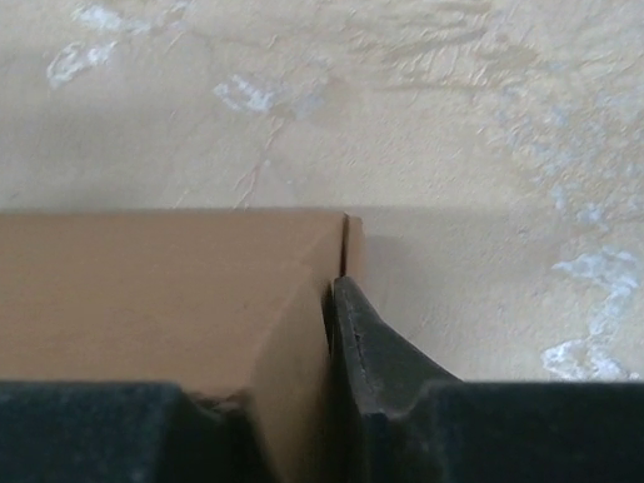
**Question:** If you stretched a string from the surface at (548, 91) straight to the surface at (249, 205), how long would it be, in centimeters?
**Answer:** 12.7cm

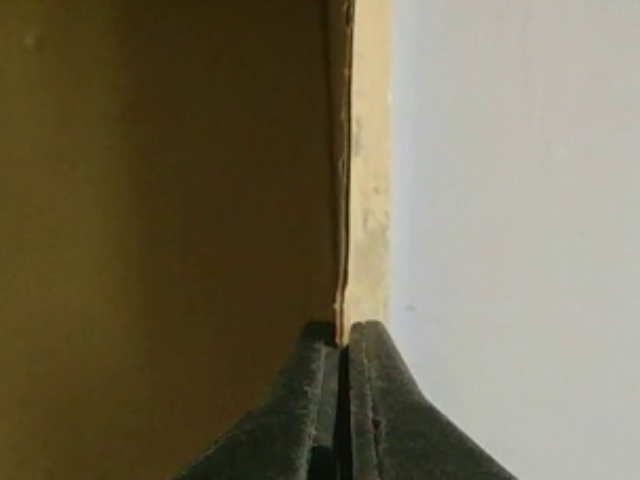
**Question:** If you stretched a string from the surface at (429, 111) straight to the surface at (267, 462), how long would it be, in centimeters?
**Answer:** 52.9cm

